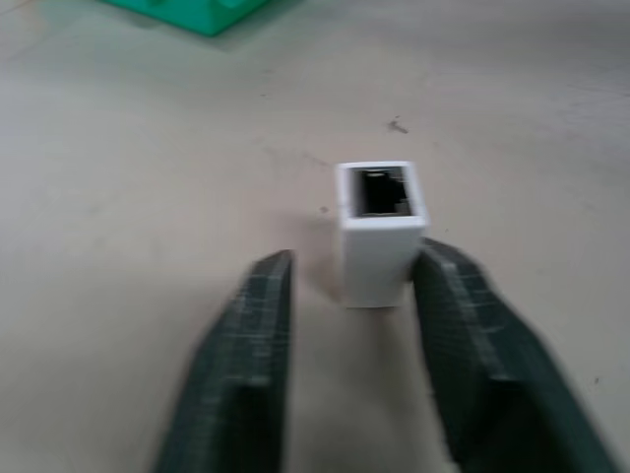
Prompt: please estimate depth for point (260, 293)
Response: From where the picture was taken, point (260, 293) is about 8.4 centimetres away.

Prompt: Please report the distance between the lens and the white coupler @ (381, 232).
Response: Looking through the camera, the white coupler @ (381, 232) is about 8.0 centimetres away.

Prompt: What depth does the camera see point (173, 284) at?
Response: Point (173, 284) lies at roughly 10.1 centimetres from the camera.

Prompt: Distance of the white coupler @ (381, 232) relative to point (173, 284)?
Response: From point (173, 284) to the white coupler @ (381, 232) it is 5.6 centimetres.

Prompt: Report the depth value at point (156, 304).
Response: The z-distance from the camera to point (156, 304) is 9.7 centimetres.

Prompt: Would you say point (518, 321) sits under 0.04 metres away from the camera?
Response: no

